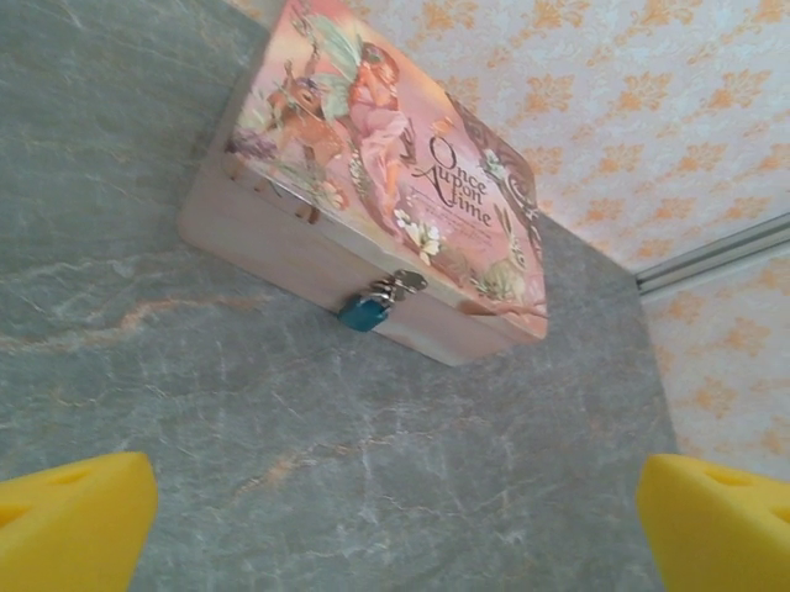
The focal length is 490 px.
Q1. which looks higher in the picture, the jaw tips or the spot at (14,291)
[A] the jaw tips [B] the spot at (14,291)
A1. B

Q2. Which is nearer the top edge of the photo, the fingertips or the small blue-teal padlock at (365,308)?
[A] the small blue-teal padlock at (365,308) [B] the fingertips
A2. A

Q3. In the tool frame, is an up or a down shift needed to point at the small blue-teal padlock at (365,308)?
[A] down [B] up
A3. A

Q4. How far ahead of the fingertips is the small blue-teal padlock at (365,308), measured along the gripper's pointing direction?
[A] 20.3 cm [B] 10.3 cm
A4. A

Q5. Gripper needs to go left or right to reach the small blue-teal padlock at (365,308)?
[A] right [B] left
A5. B

